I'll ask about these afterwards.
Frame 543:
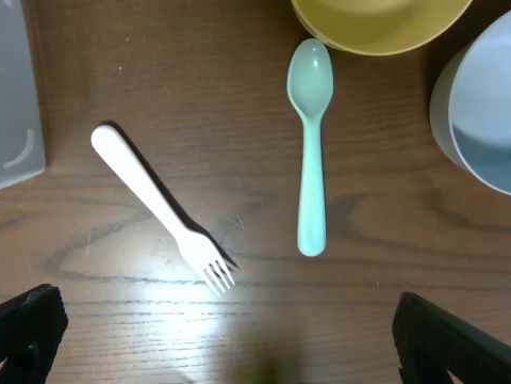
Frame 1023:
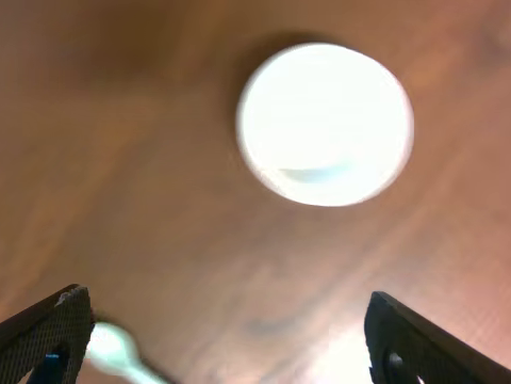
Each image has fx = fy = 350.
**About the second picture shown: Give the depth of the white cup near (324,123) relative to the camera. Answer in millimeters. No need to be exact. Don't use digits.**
Three hundred seven millimetres

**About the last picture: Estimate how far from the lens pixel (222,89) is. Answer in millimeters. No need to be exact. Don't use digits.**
Three hundred six millimetres

